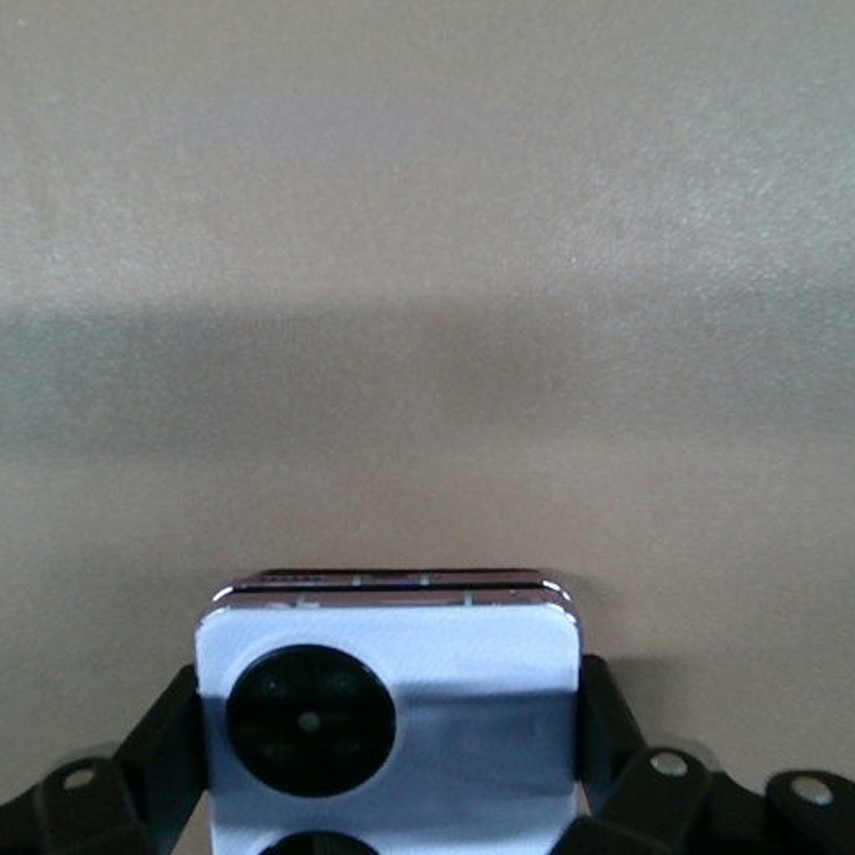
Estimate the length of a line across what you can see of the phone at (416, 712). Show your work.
Actual size ≈ 7.0 cm
Edge pixels: (203, 712), (576, 712)
Size in pixels = 576 - 203 = 373 px
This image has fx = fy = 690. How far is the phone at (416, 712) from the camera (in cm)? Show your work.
Depth = focal length * actual size / size in pixels = 690 * 7.0 / 373 = 12.9 cm
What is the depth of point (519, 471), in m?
0.14
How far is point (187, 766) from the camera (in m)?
0.13
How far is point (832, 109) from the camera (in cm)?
12.5
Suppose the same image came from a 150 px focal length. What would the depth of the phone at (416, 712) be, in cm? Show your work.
Depth = focal length * actual size / size in pixels = 150 * 7.0 / 373 = 2.8 cm
